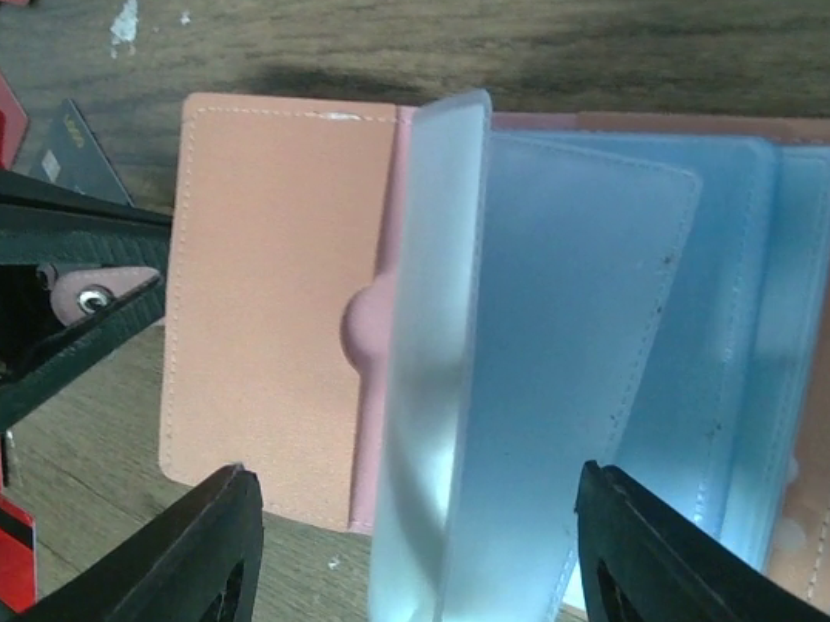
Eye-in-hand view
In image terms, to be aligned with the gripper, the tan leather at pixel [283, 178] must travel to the right.
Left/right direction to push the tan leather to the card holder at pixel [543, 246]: right.
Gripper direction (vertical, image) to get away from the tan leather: down.
